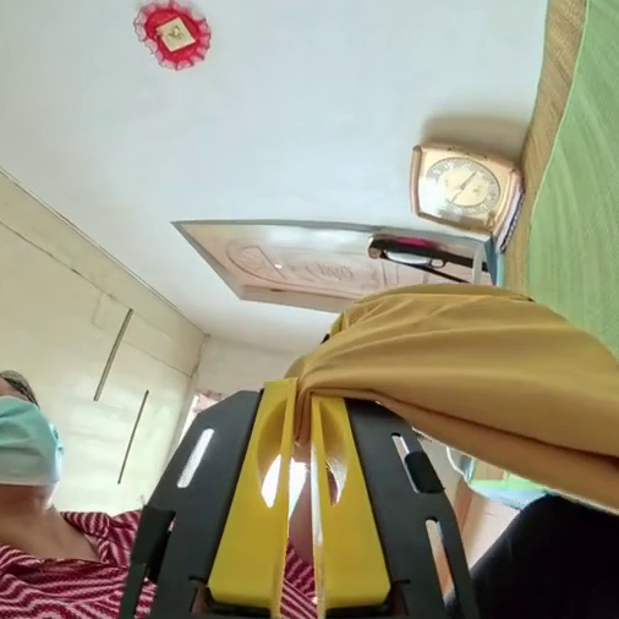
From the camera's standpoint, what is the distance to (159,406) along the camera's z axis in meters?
3.686

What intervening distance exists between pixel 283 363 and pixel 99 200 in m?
2.661

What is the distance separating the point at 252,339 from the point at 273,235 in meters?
2.113

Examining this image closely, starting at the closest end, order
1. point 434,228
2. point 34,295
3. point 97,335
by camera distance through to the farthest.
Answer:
point 434,228 → point 34,295 → point 97,335

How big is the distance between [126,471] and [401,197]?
3.746 metres

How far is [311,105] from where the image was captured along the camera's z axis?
4.189 feet

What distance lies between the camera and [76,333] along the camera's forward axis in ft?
8.557

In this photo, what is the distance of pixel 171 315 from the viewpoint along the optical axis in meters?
3.777

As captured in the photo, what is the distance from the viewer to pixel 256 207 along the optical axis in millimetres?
1967

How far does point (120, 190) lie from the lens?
2.030 metres

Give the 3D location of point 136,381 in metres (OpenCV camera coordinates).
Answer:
(-1.872, 0.704, 3.321)

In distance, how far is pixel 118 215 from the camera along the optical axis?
7.552 feet

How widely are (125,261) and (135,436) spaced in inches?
75.64

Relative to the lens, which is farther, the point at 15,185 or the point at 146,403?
the point at 146,403

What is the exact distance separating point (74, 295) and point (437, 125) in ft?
9.547

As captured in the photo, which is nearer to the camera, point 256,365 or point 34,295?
point 34,295

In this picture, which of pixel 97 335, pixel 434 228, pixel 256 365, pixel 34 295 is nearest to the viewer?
pixel 434 228

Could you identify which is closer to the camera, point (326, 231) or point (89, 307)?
point (326, 231)

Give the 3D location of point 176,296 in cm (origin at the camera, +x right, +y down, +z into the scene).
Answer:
(-139.6, -17.5, 347.4)

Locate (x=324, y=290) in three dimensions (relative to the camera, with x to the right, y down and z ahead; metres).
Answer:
(0.122, -0.156, 2.781)

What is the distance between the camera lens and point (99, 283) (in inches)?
111.17

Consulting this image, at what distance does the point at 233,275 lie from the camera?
2.964 m

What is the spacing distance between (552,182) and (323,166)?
1.009 meters
